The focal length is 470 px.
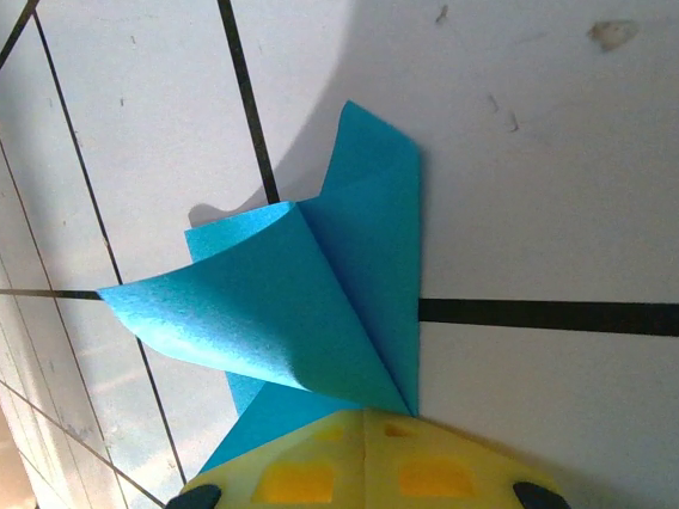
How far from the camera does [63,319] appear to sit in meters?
0.242

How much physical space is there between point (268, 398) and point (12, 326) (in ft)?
1.096

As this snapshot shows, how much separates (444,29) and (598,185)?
28mm

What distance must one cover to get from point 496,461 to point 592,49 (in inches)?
2.18

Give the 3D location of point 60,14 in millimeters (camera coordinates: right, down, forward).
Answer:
(-83, -71, 142)

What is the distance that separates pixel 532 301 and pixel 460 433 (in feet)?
0.094

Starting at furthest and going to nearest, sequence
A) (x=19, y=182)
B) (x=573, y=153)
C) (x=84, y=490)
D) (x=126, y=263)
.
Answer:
1. (x=84, y=490)
2. (x=19, y=182)
3. (x=126, y=263)
4. (x=573, y=153)

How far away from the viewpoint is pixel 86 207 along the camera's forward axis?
17.2 cm

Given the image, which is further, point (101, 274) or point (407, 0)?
point (101, 274)

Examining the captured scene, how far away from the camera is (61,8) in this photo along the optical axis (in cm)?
14.0

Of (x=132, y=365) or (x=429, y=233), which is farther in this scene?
(x=132, y=365)

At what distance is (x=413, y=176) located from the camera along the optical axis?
69mm

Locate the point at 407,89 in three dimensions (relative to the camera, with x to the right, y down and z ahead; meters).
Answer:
(0.010, -0.024, 0.067)

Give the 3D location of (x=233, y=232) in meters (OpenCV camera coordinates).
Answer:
(-0.023, -0.005, 0.106)

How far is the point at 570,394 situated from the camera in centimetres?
6.2

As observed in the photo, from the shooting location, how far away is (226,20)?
0.090 m

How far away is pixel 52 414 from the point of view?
0.344 metres

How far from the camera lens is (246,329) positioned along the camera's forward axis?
80 mm

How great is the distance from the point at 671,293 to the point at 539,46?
0.104 feet

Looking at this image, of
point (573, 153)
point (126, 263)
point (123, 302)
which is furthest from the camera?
point (126, 263)

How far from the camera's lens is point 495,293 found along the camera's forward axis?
66 millimetres

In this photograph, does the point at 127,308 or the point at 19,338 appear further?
the point at 19,338
